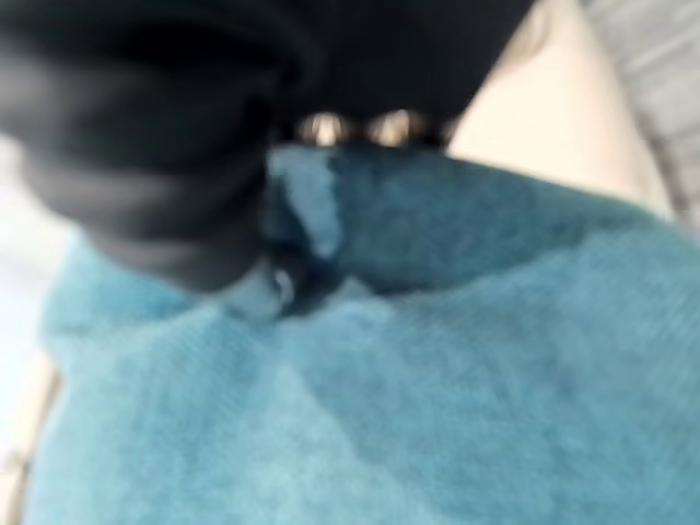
Not the pixel distance, the real one: how far is the surface at (639, 235) from the surface at (95, 109)?
a) 0.042 metres b) 0.100 metres c) 0.065 metres d) 0.027 metres
b

Not the pixel distance, the real one: how far is the surface at (243, 273) from the surface at (200, 112)?
a) 0.033 metres b) 0.064 metres
a

Not the pixel distance, the real one: how far is the surface at (276, 261) from the surface at (585, 453)?
a) 0.047 metres b) 0.073 metres
b

What's the camera's distance to the surface at (276, 261)?
a) 0.079 metres b) 0.039 metres
a

Along the viewing direction, how far away is the surface at (639, 235)?
a) 0.131 metres b) 0.075 metres
b

For this photo, is the surface at (200, 112) or the surface at (243, 273) closer to the camera?
a) the surface at (200, 112) b) the surface at (243, 273)
a

